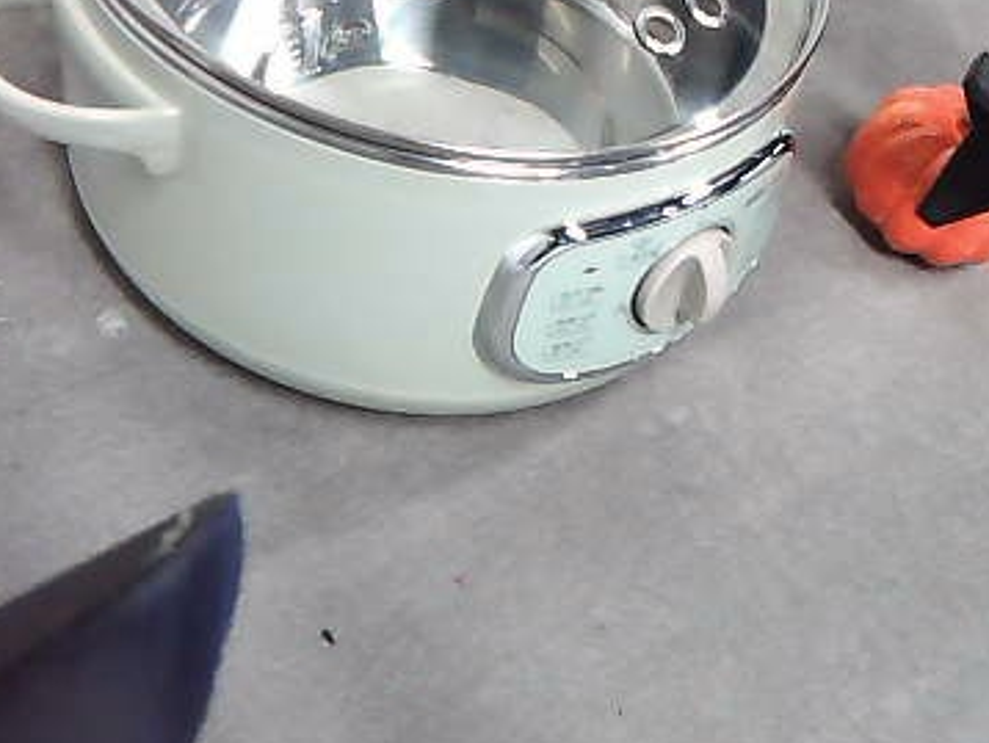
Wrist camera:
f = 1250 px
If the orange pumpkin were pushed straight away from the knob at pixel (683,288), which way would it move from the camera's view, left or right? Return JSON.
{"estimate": "right"}

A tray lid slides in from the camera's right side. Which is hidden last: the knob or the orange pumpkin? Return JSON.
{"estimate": "the knob"}

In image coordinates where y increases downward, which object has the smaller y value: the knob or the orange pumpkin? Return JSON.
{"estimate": "the orange pumpkin"}

